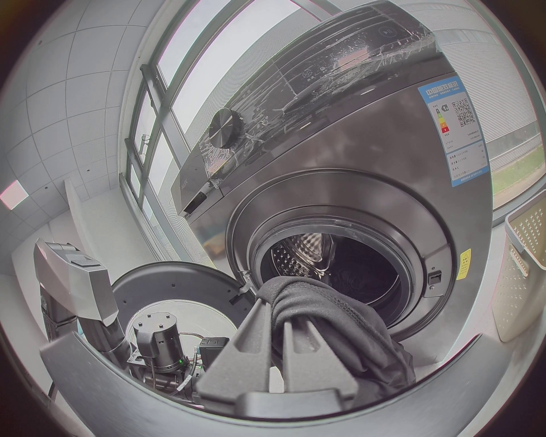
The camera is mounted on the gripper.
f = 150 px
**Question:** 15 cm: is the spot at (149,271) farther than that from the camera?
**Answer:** yes

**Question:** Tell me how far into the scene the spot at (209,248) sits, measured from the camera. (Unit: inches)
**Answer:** 15.0 in

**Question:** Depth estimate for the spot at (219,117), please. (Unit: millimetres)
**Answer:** 182 mm

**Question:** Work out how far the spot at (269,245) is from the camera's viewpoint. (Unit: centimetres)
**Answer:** 26.4 cm

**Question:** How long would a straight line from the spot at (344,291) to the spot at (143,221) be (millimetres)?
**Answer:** 3795 mm

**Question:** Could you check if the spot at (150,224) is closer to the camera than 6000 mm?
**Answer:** yes

